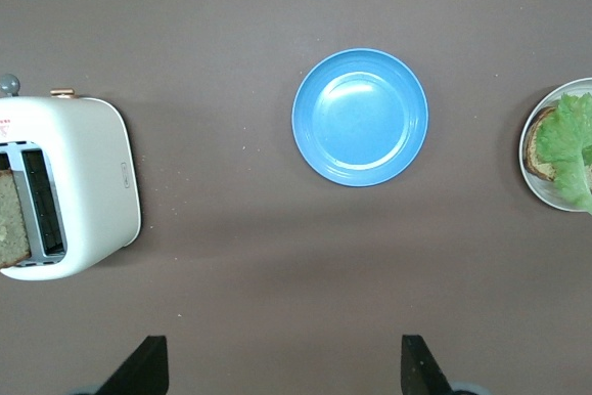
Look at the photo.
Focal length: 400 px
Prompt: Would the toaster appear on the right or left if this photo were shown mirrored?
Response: right

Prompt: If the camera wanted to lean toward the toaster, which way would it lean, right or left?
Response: left

